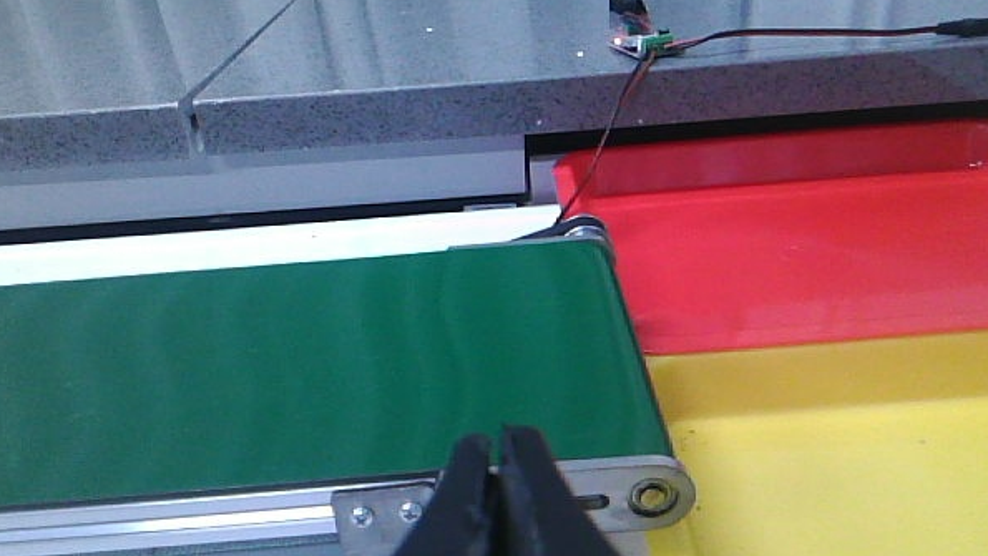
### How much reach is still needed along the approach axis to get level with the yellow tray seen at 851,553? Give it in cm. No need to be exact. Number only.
15

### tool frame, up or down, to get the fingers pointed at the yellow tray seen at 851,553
down

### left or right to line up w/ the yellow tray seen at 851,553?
right

